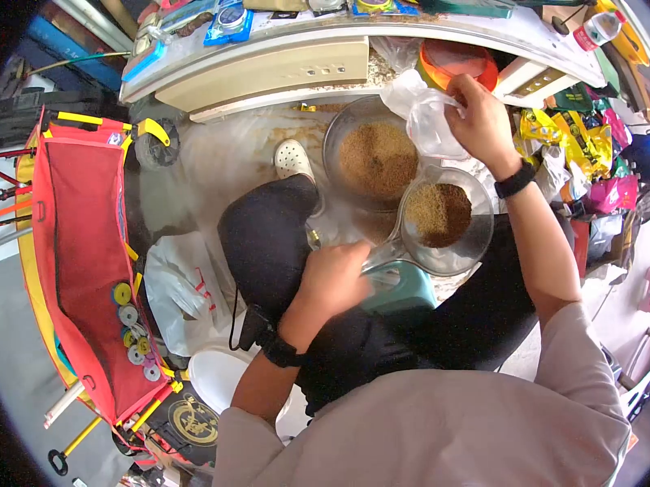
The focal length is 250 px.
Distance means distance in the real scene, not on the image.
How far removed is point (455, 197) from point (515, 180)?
0.484 feet

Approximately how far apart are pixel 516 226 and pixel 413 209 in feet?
0.626

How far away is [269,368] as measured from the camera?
0.981 feet

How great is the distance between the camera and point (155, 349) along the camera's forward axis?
27.22 inches

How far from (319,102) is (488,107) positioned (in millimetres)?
632

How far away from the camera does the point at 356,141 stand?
73.2 centimetres

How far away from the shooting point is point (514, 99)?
0.555 metres

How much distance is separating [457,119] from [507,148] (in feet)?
0.241

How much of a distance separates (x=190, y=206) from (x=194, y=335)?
1.566 ft

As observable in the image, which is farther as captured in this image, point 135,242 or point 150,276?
point 135,242

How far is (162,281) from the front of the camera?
27.80 inches

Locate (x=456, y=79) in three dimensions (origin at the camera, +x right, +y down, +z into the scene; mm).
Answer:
(156, -201, 222)

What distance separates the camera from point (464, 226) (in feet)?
1.301

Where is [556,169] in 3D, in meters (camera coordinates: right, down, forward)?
(0.785, -0.254, 0.541)

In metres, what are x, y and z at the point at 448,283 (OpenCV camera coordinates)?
(0.440, 0.147, 0.803)

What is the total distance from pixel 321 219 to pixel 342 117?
33.0 cm

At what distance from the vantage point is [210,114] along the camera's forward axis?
689 millimetres

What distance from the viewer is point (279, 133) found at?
0.770 meters

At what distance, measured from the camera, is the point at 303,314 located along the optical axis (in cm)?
31.6
